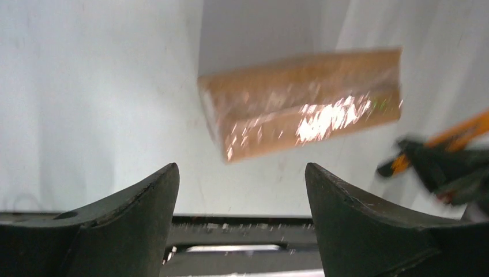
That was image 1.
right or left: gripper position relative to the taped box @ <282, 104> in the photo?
left

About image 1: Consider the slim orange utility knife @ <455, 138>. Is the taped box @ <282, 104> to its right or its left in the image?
left

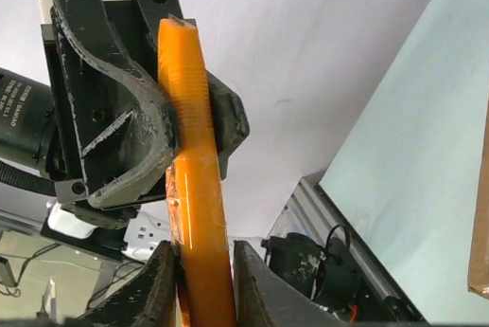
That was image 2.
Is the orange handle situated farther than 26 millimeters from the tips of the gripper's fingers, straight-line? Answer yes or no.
yes

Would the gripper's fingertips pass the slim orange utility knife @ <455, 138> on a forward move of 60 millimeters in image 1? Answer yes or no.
no

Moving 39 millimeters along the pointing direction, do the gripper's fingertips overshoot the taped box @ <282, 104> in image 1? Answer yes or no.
no

